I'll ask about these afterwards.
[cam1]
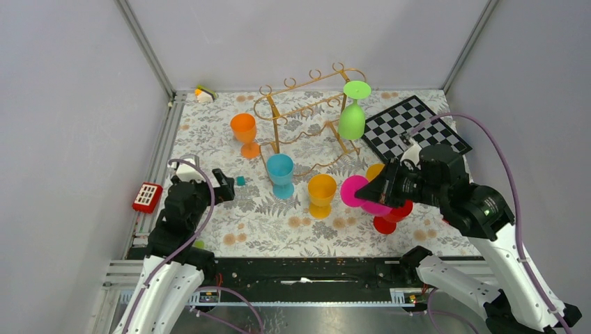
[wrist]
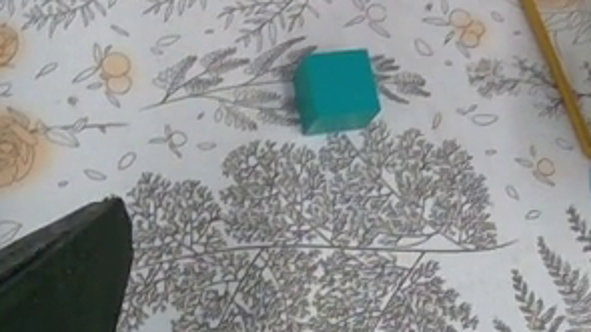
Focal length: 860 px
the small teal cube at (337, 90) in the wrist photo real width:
3.1 cm
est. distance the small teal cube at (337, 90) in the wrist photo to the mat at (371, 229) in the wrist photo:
5.5 cm
